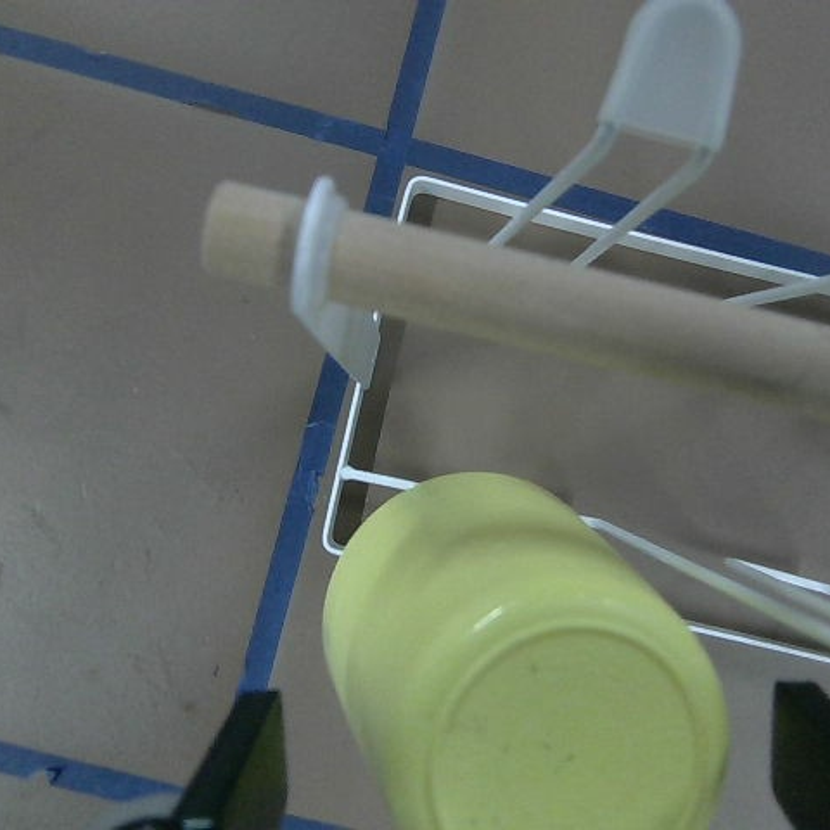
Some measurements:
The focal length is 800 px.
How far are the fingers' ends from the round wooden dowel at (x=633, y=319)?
8.7 centimeters
